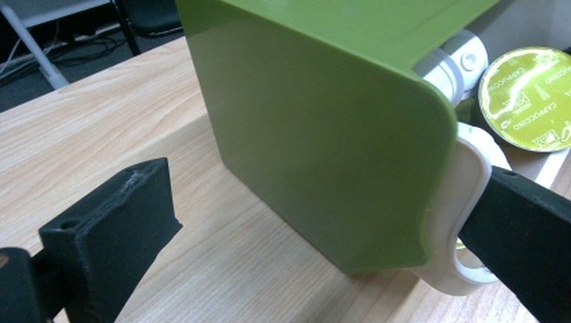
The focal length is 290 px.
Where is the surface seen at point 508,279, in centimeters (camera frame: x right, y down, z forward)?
(5.5, 2.9, 7.0)

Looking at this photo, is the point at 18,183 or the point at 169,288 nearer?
the point at 169,288

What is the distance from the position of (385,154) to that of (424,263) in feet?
0.126

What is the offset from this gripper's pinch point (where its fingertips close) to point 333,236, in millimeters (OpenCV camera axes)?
(15, 32, 37)

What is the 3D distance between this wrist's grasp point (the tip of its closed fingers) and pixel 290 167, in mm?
34

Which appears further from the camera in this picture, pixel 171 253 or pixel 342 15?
pixel 171 253

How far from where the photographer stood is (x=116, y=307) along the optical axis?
0.065m

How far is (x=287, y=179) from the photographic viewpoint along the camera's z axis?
15.4cm

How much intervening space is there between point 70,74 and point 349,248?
1.704m

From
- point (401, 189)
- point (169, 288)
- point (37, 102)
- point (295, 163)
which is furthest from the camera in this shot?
point (37, 102)

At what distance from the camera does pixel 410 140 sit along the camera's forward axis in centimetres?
8.1

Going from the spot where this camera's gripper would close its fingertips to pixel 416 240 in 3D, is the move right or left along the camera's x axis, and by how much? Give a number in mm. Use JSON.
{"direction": "right", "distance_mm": 34}

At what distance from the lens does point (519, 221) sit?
0.217 feet

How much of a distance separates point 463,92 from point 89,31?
189.3 cm

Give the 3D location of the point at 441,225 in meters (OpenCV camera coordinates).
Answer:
(0.047, 0.019, 0.087)

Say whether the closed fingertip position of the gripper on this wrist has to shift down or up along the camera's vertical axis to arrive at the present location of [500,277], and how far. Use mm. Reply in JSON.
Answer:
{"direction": "down", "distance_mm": 23}

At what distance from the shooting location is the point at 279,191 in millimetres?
171

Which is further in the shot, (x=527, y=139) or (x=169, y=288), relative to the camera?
(x=169, y=288)

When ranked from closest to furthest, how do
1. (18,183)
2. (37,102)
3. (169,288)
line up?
(169,288), (18,183), (37,102)

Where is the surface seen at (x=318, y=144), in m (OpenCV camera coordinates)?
(0.014, -0.006, 0.116)

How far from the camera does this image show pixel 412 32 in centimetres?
9.1

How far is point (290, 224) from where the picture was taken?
0.616 feet

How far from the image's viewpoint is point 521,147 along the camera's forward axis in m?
0.145

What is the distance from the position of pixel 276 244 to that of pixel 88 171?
16.2 cm

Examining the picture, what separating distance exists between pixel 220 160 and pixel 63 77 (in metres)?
1.589

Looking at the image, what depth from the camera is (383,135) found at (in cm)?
8.7
